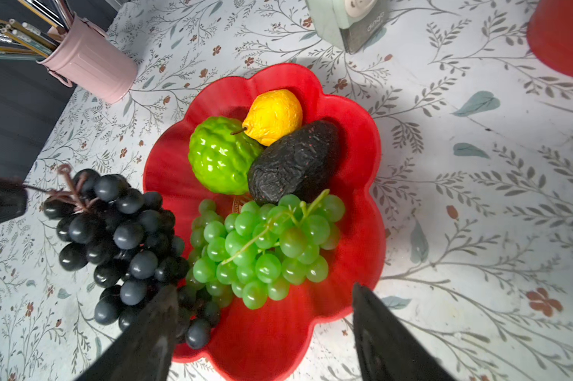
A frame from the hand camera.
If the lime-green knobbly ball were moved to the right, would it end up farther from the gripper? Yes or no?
No.
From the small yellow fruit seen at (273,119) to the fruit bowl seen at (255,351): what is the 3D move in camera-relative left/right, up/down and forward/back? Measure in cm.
1cm to the left, 16cm down and 4cm back.
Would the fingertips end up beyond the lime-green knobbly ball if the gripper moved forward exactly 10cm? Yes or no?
No.
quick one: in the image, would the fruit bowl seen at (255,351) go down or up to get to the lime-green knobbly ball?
Up.
